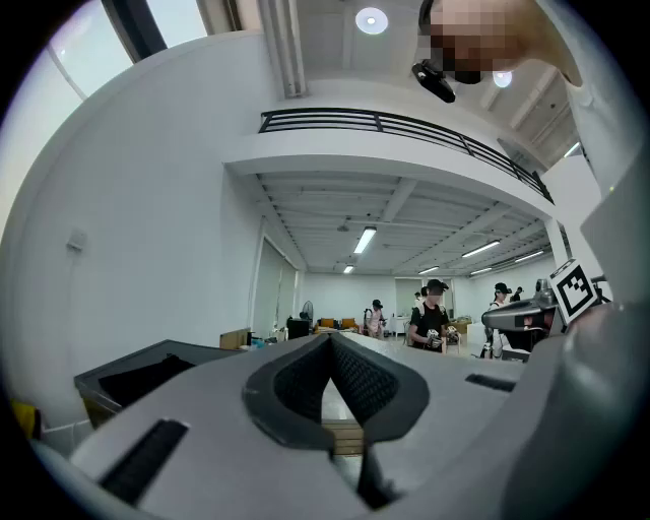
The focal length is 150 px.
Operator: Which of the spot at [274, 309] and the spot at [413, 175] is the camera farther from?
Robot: The spot at [274, 309].
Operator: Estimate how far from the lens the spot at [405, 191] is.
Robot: About 1.69 m.
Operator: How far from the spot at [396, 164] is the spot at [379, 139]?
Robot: About 0.33 m.
